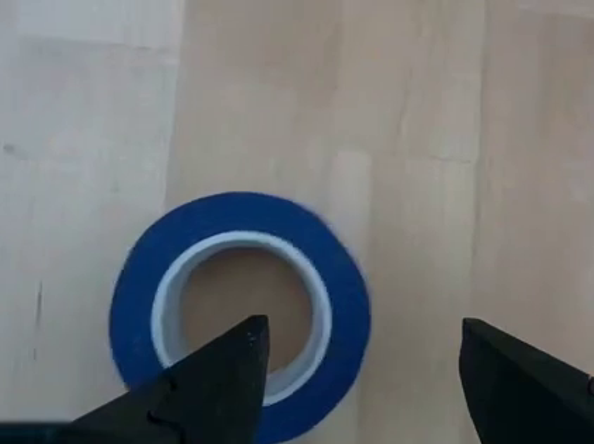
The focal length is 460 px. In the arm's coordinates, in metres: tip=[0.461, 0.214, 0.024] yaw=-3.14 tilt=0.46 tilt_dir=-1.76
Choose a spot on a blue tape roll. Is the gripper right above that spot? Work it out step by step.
Blue tape roll: at (263, 215)
Where the gripper would land: (361, 336)
Error right in the image ≈ -0.023 m
Error up in the image ≈ 0.029 m
Image right, in the arm's axes = (cos(yaw), sin(yaw)) = (cos(-3.14), sin(-3.14)) = (-1.000, -0.002)
Image up, in the arm's axes = (-sin(yaw), cos(yaw)) = (0.002, -1.000)
Move = error right × image right + error up × image up = -0.023 × (-1.000, -0.002) + 0.029 × (0.002, -1.000) = (0.023, -0.029) m
Goal = tip + move = (0.461, 0.214) + (0.023, -0.029) = (0.484, 0.185) m
Distance to move = √(0.023² + (-0.029)²) = 0.037 m
Lined up (within 0.02 m)? 0.037 ≥ 0.02, so no
